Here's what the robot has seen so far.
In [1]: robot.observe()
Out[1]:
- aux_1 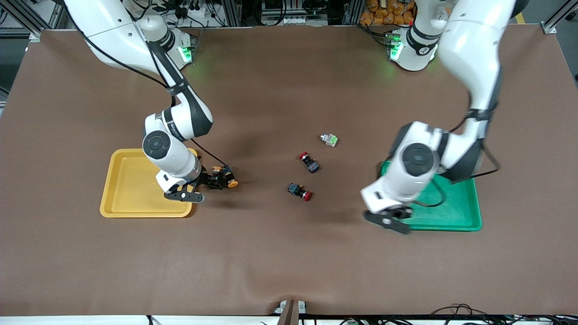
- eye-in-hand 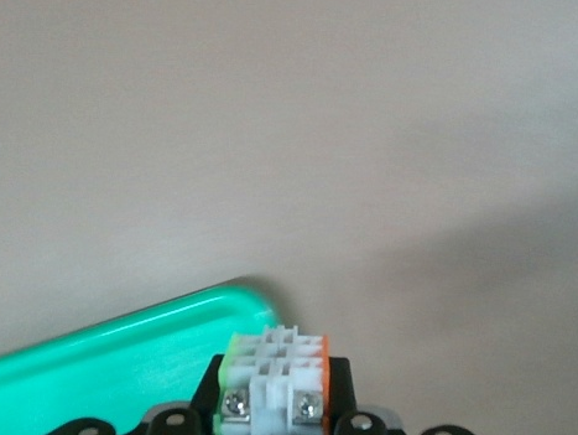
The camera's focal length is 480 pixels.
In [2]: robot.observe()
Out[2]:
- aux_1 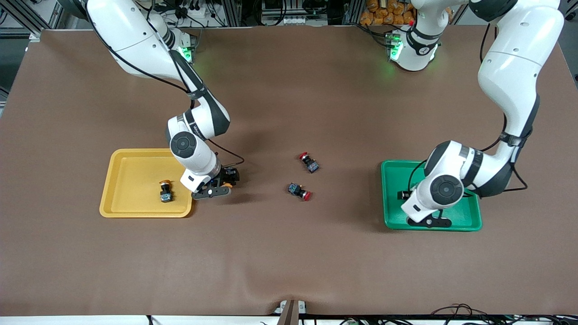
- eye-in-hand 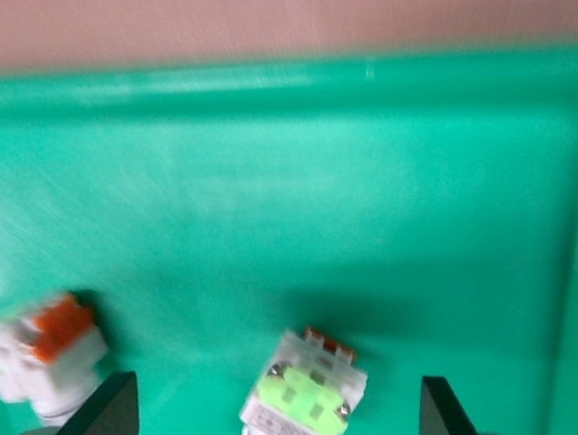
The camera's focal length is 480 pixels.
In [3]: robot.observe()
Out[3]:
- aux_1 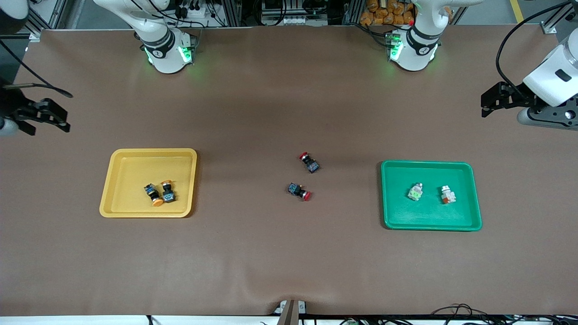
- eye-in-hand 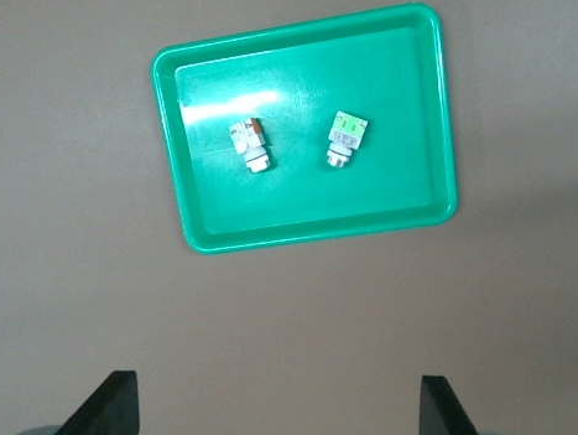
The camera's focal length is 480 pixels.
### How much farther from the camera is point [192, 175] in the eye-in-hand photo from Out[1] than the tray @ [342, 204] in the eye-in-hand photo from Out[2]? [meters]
0.129 metres.

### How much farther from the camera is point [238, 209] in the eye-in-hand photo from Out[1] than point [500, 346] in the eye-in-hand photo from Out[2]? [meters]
0.125 metres.

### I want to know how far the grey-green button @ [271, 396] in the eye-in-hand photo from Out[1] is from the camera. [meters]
0.119 metres.

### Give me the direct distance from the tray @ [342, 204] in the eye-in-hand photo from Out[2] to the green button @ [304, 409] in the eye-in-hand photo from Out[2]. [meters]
0.078 metres.

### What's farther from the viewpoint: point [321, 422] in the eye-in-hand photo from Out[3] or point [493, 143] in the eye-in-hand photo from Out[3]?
Point [321, 422] in the eye-in-hand photo from Out[3].

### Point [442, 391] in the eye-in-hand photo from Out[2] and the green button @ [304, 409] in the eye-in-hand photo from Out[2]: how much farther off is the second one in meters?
0.044 metres.

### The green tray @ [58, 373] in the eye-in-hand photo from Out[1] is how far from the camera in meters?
0.331 metres.

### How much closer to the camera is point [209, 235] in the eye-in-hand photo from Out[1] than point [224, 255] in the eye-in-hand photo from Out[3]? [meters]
0.323 metres.

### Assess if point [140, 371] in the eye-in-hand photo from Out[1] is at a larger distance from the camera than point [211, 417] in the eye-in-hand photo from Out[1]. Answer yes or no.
Yes.

